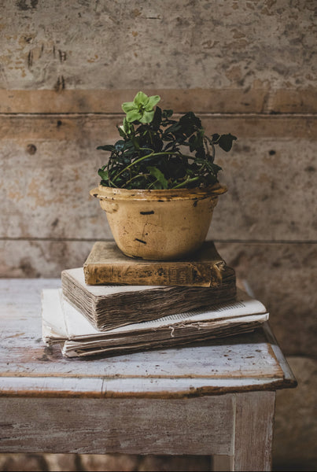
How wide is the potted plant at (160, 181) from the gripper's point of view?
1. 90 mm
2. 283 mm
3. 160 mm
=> 3
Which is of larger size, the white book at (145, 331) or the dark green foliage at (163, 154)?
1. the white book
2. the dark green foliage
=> 1
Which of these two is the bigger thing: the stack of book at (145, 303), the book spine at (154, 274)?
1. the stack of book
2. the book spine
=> 1
